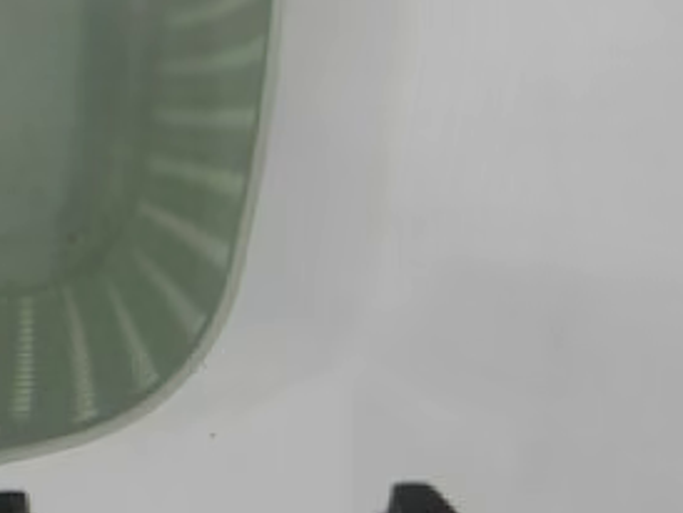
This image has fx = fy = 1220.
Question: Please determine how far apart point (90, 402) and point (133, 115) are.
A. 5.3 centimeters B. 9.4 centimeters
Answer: B

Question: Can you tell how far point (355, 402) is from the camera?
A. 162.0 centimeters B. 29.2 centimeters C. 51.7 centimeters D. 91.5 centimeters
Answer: B

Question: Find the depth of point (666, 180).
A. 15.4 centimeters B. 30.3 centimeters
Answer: B

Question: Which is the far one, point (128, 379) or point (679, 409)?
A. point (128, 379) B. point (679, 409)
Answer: B

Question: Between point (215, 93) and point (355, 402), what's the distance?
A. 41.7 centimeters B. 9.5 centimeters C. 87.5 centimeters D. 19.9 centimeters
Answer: B

